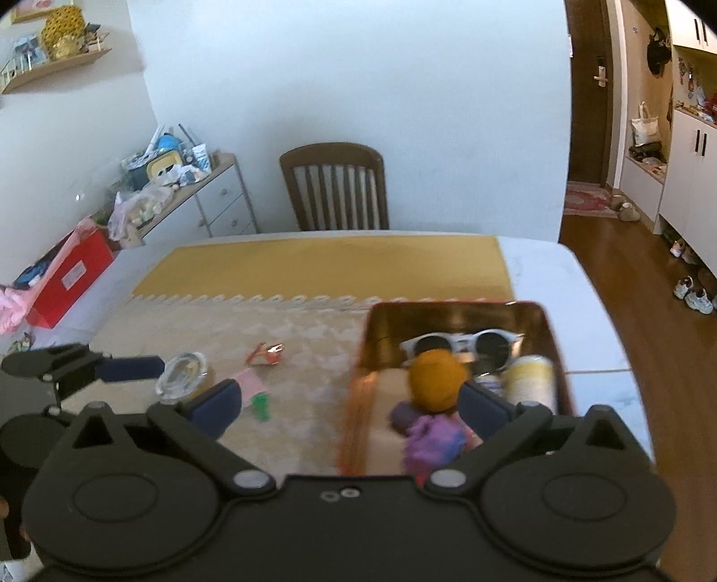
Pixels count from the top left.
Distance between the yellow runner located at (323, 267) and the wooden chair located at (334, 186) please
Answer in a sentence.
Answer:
The yellow runner located at (323, 267) and the wooden chair located at (334, 186) are 76 cm apart.
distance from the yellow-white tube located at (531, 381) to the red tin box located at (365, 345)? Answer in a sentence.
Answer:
The yellow-white tube located at (531, 381) and the red tin box located at (365, 345) sit about 15 cm from each other.
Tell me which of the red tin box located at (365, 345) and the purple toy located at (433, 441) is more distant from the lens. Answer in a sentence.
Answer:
As for the red tin box located at (365, 345) and the purple toy located at (433, 441), the farther away is the red tin box.
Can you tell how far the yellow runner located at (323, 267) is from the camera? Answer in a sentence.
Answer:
The yellow runner located at (323, 267) appears at a camera distance of 51 cm.
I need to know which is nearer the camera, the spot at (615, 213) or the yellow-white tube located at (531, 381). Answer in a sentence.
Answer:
Measured from the camera, the closer of the spot at (615, 213) and the yellow-white tube located at (531, 381) is the yellow-white tube located at (531, 381).
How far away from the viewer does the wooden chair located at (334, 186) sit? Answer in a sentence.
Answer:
In this image, the depth of the wooden chair located at (334, 186) is roughly 117 cm.
